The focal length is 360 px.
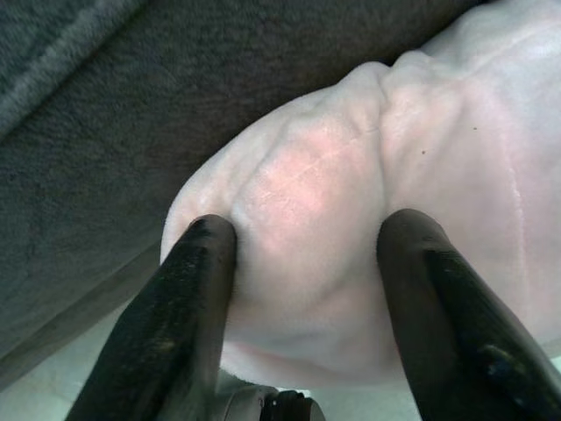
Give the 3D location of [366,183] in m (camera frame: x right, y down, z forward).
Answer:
(0.022, -0.006, 0.093)

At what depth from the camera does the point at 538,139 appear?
9.6cm

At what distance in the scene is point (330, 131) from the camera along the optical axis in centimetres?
9.5

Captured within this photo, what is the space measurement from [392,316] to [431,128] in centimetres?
5.5

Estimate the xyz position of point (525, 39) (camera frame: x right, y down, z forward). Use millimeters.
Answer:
(70, -47, 102)

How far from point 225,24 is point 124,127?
0.139 feet

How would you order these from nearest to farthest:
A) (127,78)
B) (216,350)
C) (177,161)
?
(216,350), (127,78), (177,161)

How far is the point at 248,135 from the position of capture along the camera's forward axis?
0.107 metres

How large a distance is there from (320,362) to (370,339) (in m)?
0.017

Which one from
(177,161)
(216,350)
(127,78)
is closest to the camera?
(216,350)

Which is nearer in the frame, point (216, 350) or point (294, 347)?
point (216, 350)

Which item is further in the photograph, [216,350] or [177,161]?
[177,161]

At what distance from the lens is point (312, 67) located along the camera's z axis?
0.107 metres

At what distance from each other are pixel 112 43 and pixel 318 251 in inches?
2.73

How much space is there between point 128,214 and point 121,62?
0.081 m

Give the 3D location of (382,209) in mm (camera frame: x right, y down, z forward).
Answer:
(27, 1, 95)

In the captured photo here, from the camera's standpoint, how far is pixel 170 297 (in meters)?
0.063

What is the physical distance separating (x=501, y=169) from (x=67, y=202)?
140mm

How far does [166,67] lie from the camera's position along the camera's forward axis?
0.094 m

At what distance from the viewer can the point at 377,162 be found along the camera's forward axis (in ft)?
0.314

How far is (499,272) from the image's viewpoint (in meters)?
0.104

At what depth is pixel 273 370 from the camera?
4.24 inches
